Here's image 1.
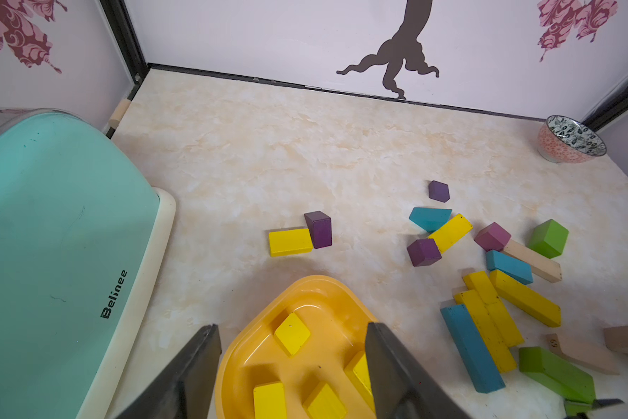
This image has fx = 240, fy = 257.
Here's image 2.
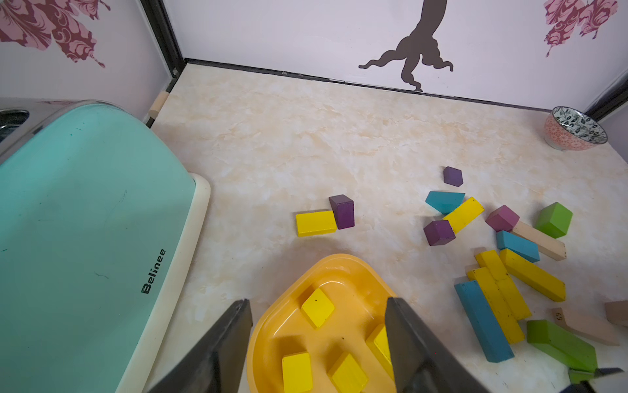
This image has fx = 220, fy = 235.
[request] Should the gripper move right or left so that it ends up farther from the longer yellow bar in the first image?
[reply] Left.
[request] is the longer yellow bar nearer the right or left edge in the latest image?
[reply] Right.
